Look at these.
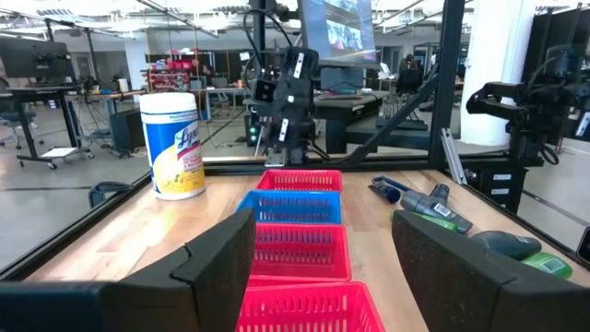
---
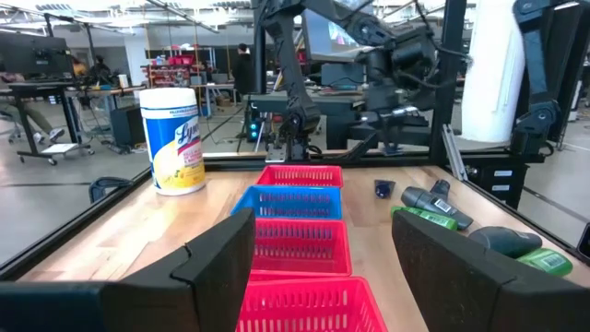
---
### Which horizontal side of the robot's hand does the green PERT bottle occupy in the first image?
Right.

